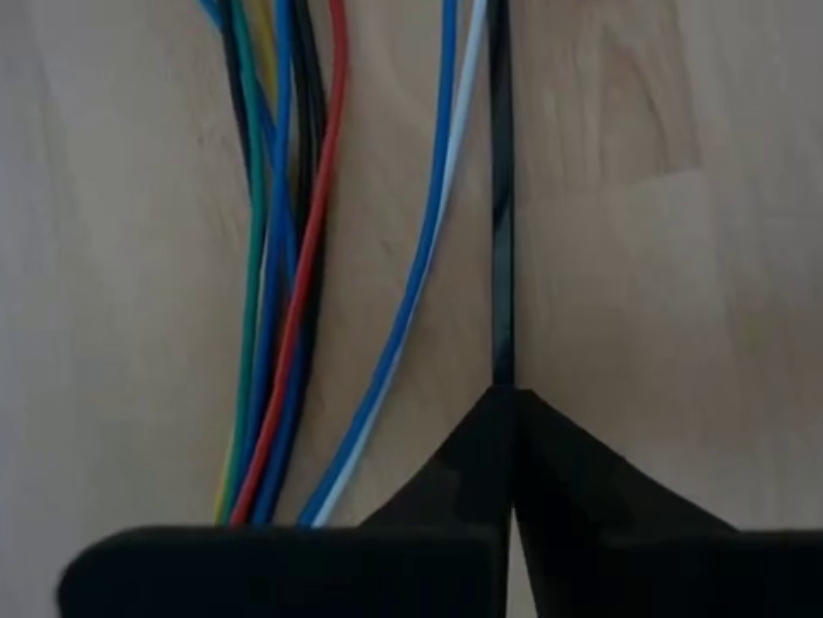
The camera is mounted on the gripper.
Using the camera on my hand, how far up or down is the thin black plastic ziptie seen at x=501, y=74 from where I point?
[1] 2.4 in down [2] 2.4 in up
2
